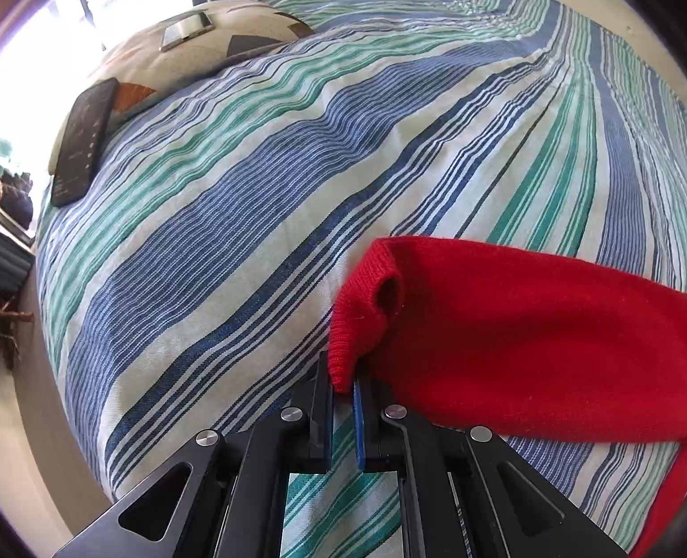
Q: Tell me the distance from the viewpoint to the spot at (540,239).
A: 11.3 cm
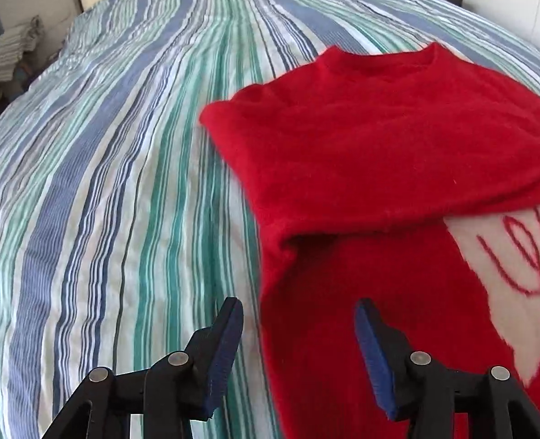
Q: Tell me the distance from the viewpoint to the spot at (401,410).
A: 5.6 cm
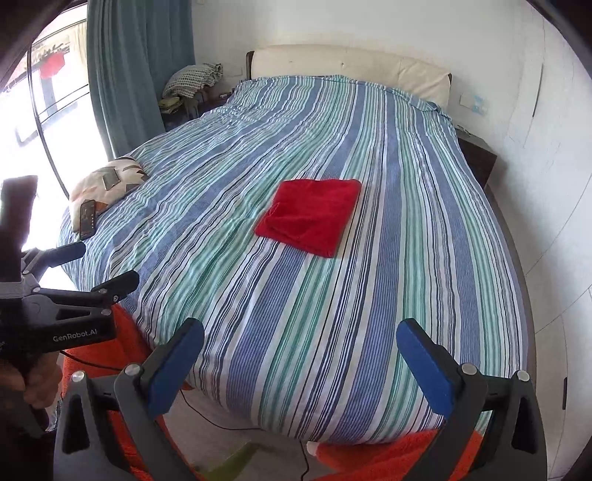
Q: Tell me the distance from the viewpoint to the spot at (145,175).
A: 72.4 cm
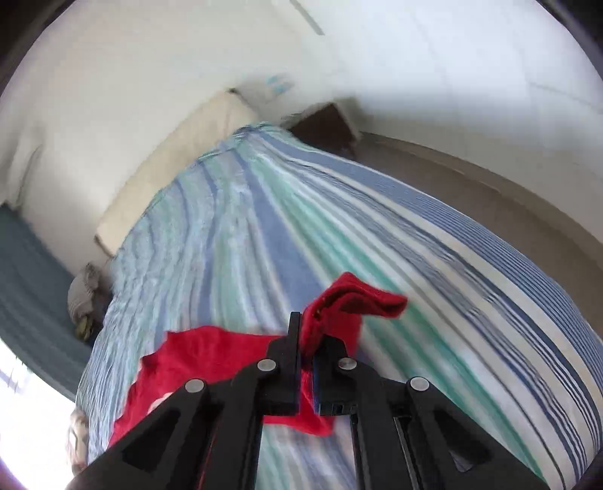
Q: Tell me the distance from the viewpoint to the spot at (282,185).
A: 60.4 cm
